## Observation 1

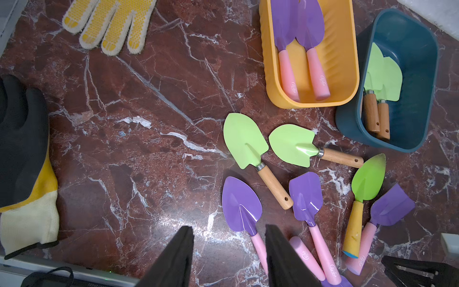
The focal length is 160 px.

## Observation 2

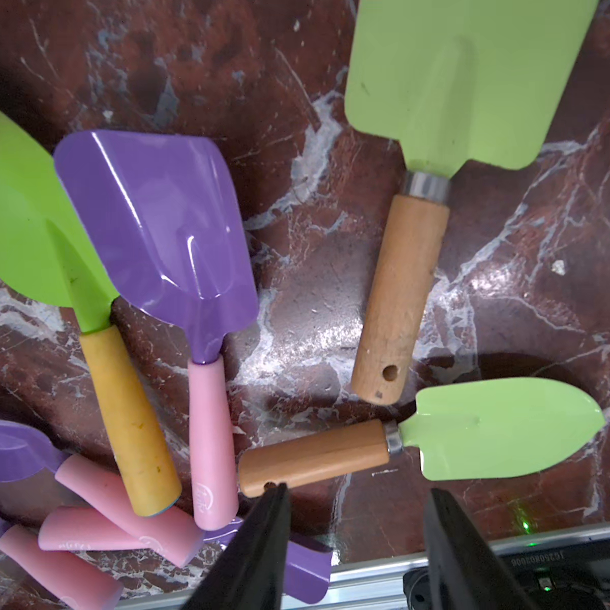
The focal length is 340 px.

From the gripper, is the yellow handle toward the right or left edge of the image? left
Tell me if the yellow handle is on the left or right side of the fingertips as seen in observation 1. right
